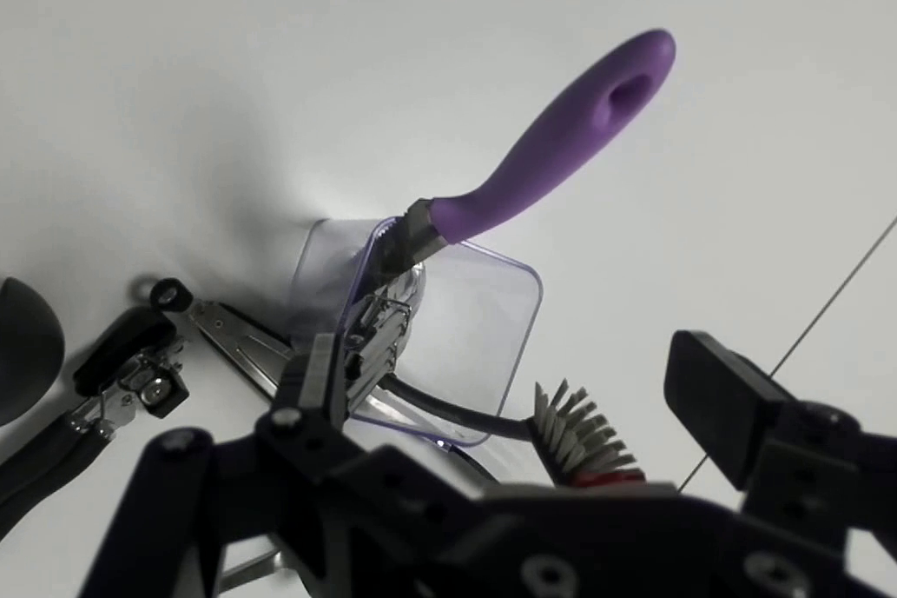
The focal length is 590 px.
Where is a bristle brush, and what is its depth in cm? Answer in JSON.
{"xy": [581, 437], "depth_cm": 26.6}
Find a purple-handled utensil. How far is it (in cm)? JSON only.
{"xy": [556, 142], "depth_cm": 21.7}
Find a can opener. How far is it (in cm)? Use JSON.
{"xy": [44, 460], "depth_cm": 37.2}
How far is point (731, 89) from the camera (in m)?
0.56
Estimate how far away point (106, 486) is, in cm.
42.0
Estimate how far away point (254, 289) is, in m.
0.44
